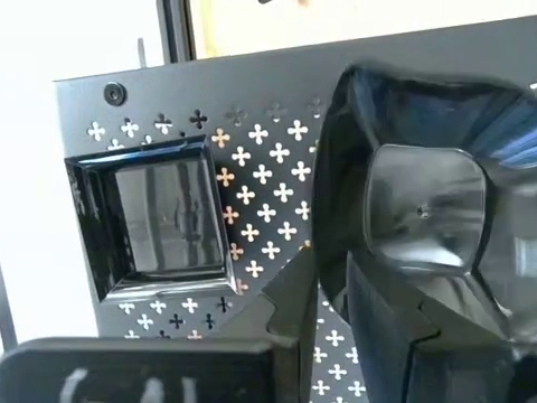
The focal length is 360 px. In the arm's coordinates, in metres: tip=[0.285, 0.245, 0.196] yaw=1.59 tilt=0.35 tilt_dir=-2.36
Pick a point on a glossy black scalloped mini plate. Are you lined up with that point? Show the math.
Glossy black scalloped mini plate: at (470, 224)
Going straight down, the gripper lands at: (351, 246)
Error right in the picture ≈ 0.043 m
Error up in the picture ≈ 0.008 m
Picture right, in the arm's axes = (cos(yaw), sin(yaw)) = (cos(1.59), sin(1.59)) = (-0.019, 1.000)
Picture up, in the arm's axes = (-sin(yaw), cos(yaw)) = (-1.000, -0.019)
Move = error right × picture right + error up × picture up = 0.043 × (-0.019, 1.000) + 0.008 × (-1.000, -0.019) = (-0.009, 0.043) m
Target = tip + move = (0.285, 0.245) + (-0.009, 0.043) = (0.276, 0.288) m
Distance to move = √((-0.009)² + 0.043²) = 0.044 m
Lined up (within 0.02 m)? 0.044 ≥ 0.02, so no
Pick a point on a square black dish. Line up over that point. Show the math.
Square black dish: at (153, 219)
Going straight down, the gripper lands at: (351, 246)
Error right in the picture ≈ -0.085 m
Error up in the picture ≈ 0.008 m
Picture right, in the arm's axes = (cos(yaw), sin(yaw)) = (cos(1.59), sin(1.59)) = (-0.019, 1.000)
Picture up, in the arm's axes = (-sin(yaw), cos(yaw)) = (-1.000, -0.019)
Move = error right × picture right + error up × picture up = -0.085 × (-0.019, 1.000) + 0.008 × (-1.000, -0.019) = (-0.006, -0.085) m
Target = tip + move = (0.285, 0.245) + (-0.006, -0.085) = (0.279, 0.160) m
Distance to move = √((-0.006)² + (-0.085)²) = 0.085 m
Already lined up (within 0.02 m)? 0.085 ≥ 0.02, so no
